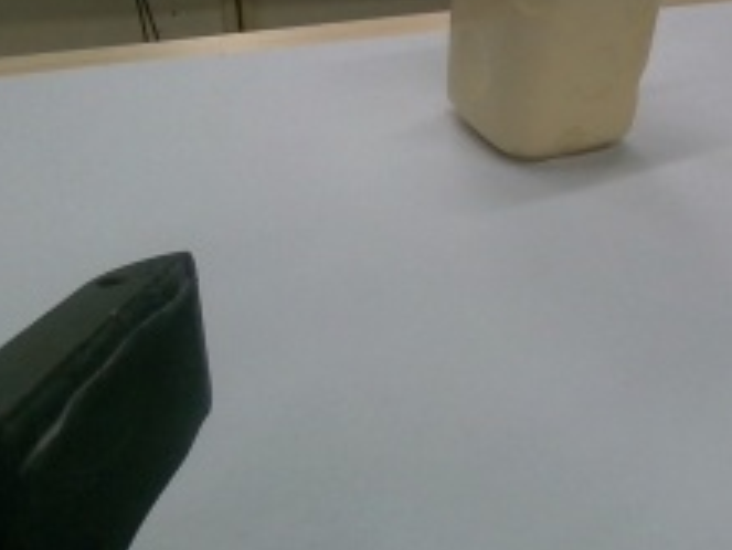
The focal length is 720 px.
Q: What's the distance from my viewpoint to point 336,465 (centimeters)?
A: approx. 20.4 cm
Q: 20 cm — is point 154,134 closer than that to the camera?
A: no
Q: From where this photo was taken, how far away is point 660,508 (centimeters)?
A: approx. 18.8 cm
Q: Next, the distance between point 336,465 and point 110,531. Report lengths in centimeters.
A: approx. 13.3 cm
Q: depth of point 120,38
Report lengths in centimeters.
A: approx. 143.9 cm
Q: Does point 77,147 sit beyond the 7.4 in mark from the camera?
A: yes
